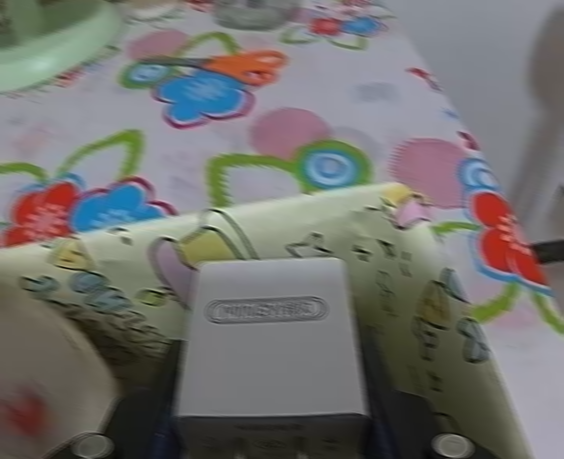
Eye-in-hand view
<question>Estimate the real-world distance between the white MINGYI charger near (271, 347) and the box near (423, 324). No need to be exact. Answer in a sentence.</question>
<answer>Going straight from the white MINGYI charger near (271, 347) to the box near (423, 324) covers 5 centimeters.</answer>
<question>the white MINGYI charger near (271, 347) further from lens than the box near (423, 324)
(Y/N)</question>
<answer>N</answer>
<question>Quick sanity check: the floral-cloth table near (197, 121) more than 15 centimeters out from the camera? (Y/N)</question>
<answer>Y</answer>
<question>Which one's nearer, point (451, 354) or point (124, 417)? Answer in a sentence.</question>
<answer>Of point (451, 354) and point (124, 417), nearest the camera position is point (124, 417).</answer>
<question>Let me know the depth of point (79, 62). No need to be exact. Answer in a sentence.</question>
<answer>Seen from the camera, point (79, 62) lies at a depth of 40 centimeters.</answer>
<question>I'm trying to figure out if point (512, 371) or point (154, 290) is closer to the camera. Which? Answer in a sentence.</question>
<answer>In this photo, of point (512, 371) and point (154, 290), the one closer to the camera is point (154, 290).</answer>
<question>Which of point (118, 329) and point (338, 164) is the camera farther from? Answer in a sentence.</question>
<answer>In terms of distance to the camera, between point (118, 329) and point (338, 164) the larger belongs to point (338, 164).</answer>
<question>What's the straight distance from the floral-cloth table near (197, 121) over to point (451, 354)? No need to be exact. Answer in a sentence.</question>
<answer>The actual distance between the floral-cloth table near (197, 121) and point (451, 354) is close to 26 centimeters.</answer>
